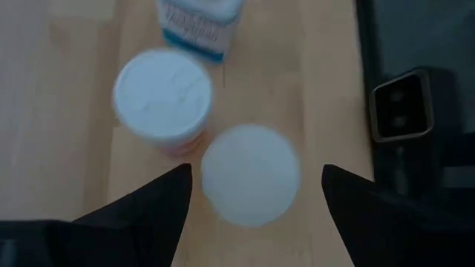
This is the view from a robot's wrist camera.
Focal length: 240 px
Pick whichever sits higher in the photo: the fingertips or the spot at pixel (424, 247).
the fingertips
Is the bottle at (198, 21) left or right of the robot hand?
left
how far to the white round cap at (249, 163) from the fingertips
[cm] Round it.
1
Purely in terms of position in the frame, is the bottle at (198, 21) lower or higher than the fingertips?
higher
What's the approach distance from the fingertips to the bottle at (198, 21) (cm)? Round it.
5
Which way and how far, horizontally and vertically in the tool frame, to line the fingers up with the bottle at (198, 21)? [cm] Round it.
left 3 and up 7
